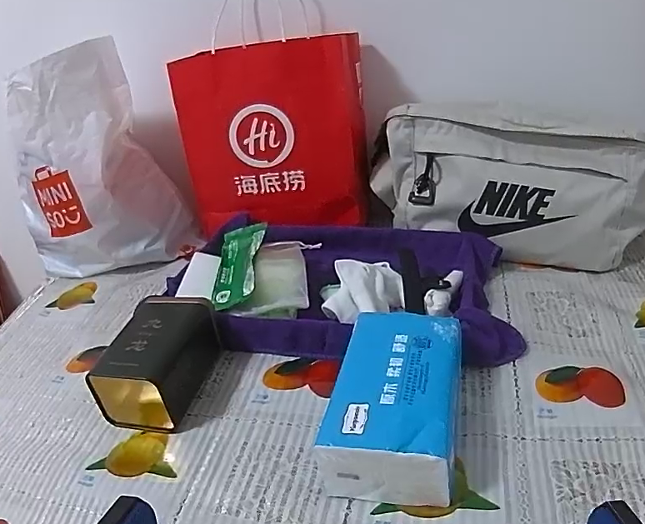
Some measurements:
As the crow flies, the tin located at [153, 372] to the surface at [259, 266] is 188 mm.
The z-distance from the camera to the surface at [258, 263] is 550 mm.
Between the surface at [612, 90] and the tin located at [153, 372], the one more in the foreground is the tin located at [153, 372].
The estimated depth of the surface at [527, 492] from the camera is 312 mm.
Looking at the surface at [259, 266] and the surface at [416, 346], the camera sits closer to the surface at [416, 346].
